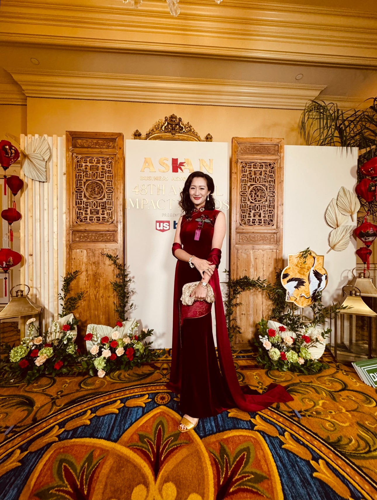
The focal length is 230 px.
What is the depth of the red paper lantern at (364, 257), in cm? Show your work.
Endpoints: (356, 250), (369, 268)
Physical size ~ 30.9 cm
Apparent size = sqrt((369 - 356)**2 + (268 - 250)**2) = 22 px
Depth = focal length * physical size / apparent size = 230 * 30.9 / 22 = 323.0 cm
